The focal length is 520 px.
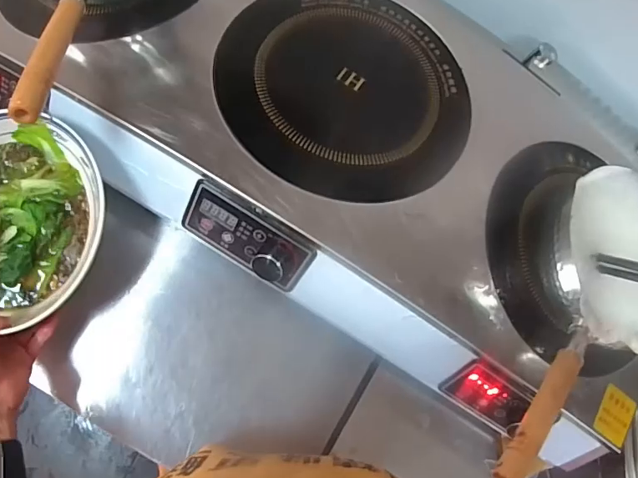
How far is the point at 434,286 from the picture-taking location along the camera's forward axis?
0.50 metres

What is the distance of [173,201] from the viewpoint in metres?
0.52

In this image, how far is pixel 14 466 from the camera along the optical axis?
12.82 inches

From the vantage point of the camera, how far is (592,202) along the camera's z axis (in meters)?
0.47

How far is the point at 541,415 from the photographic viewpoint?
0.40 meters

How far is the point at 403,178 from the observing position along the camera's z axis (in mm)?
549

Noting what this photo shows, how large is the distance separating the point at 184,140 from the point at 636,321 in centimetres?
48.4

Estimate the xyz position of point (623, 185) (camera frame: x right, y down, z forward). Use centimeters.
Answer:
(32.7, -6.9, 48.7)

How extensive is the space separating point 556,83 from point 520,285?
432mm

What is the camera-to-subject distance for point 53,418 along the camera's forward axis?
1151 mm

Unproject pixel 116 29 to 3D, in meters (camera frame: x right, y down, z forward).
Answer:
(-0.226, -0.247, 0.523)

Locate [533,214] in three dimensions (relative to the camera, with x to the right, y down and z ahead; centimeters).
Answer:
(24.7, -3.4, 55.9)

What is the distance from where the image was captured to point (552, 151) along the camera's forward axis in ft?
1.92

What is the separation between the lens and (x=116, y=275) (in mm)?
559
